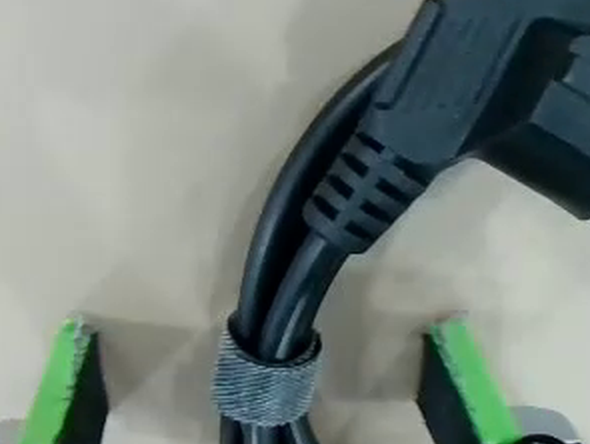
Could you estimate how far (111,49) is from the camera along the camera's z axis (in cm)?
12.6

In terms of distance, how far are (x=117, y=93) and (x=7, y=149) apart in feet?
0.08

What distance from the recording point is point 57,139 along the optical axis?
0.13 meters

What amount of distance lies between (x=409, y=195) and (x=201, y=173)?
43 mm

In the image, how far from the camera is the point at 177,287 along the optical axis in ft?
0.47

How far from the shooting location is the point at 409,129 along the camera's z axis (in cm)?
10.5

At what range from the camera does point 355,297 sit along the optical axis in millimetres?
146

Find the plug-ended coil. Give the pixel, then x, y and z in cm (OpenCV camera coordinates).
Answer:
(527, 91), at (3.2, -1.8, 9.6)

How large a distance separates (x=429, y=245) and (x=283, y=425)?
1.79 inches

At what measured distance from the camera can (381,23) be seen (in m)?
0.13

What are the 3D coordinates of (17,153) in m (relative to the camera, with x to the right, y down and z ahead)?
(-0.054, -0.013, 0.132)

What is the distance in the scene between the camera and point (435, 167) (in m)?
0.11

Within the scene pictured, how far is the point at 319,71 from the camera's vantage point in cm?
12.9

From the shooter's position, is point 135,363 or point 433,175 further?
point 135,363

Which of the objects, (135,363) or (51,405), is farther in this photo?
(135,363)

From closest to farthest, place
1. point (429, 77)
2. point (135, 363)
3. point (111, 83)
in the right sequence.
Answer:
point (429, 77)
point (111, 83)
point (135, 363)

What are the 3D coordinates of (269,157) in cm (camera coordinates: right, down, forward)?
(-0.5, -1.2, 13.4)
